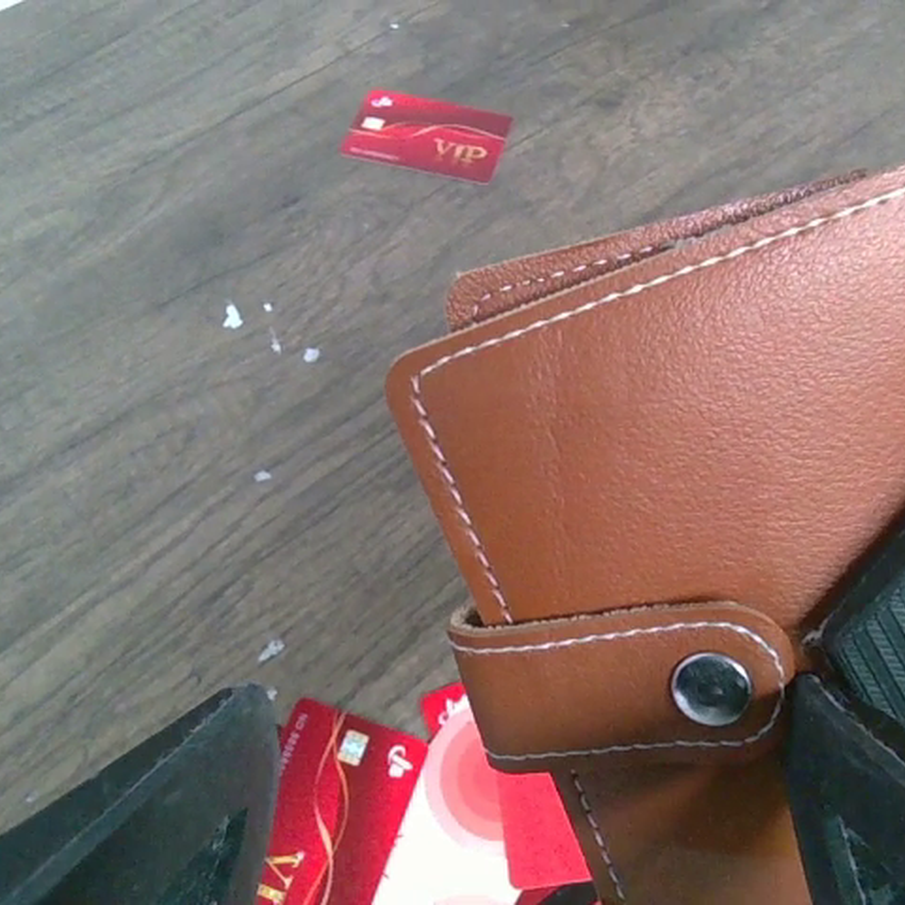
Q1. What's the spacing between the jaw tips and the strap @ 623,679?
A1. About 14 mm.

